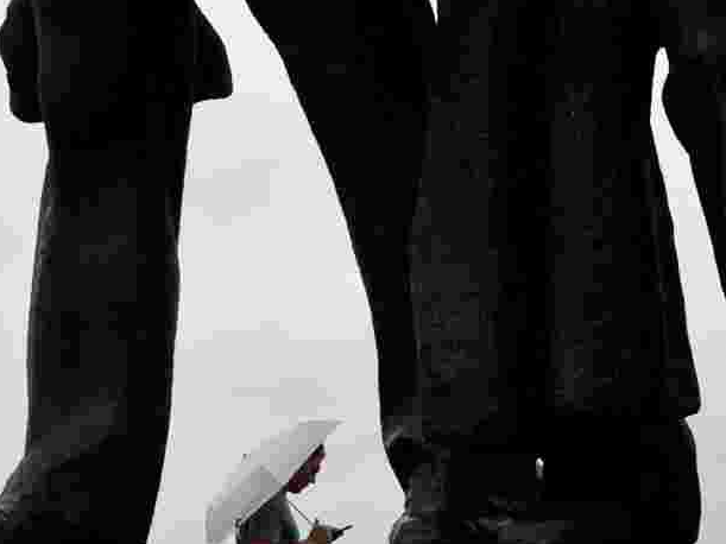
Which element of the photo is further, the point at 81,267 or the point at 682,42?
the point at 81,267

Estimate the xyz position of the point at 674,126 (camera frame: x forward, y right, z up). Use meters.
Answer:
(4.50, 0.66, 0.31)

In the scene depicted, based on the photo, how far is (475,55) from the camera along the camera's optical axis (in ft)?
15.0

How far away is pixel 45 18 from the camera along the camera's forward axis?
16.8ft

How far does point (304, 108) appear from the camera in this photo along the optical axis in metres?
5.17

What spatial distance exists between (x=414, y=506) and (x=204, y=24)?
1501 mm

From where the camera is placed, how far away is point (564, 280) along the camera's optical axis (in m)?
4.45

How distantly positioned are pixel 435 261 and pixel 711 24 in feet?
2.59

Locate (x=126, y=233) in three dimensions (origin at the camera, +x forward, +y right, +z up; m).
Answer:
(5.18, -0.57, 0.09)

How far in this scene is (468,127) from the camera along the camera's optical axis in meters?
4.56

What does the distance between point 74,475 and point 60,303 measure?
43 centimetres

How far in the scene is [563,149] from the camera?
448 cm

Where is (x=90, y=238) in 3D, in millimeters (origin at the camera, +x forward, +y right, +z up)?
(5180, -658, 82)

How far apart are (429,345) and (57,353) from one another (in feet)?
3.53

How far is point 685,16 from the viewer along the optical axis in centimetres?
430

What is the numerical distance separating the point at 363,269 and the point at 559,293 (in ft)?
2.73

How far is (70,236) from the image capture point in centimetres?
520

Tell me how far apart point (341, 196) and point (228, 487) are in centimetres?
229

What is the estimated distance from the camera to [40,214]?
537 cm
